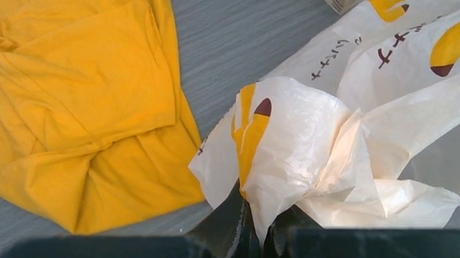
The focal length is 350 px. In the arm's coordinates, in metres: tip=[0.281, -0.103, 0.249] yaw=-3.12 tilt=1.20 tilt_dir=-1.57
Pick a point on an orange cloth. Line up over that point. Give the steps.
Orange cloth: at (94, 138)
Where the gripper would land: (259, 178)
Error right in the image ≈ -0.172 m
Error up in the image ≈ 0.087 m
Image right, in the arm's axes = (cos(yaw), sin(yaw)) = (cos(-3.12), sin(-3.12)) = (-1.000, -0.022)
Image up, in the arm's axes = (-sin(yaw), cos(yaw)) = (0.022, -1.000)
Move = error right × image right + error up × image up = -0.172 × (-1.000, -0.022) + 0.087 × (0.022, -1.000) = (0.174, -0.083) m
Goal = tip + move = (0.281, -0.103) + (0.174, -0.083) = (0.455, -0.186) m
Length of the move = √(0.174² + (-0.083)²) = 0.193 m
Lined up before moving (within 0.02 m)? 0.193 ≥ 0.02, so no
